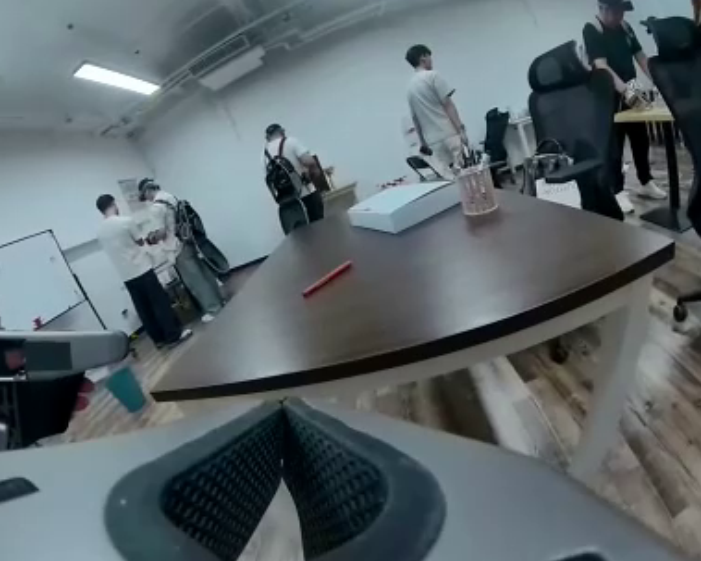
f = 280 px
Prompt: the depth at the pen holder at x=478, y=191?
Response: About 0.62 meters.

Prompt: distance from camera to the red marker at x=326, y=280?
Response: About 0.60 meters.

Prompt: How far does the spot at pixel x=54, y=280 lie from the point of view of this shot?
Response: About 1.88 meters.

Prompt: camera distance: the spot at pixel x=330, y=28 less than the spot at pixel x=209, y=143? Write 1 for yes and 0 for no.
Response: 1

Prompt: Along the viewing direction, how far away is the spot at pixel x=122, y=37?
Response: About 1.77 meters.

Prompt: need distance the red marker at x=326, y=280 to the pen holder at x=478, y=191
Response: About 0.40 meters.

